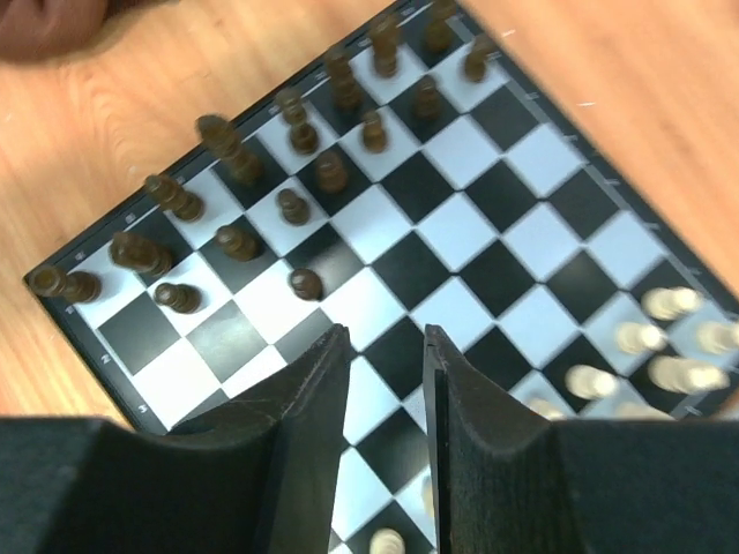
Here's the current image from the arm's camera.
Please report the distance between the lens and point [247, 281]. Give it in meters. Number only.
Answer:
0.260
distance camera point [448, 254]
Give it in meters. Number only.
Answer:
0.257
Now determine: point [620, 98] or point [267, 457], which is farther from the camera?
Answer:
point [620, 98]
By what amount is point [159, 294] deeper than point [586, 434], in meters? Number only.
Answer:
0.202
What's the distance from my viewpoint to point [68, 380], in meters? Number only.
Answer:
0.272
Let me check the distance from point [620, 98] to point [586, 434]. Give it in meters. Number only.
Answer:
0.309
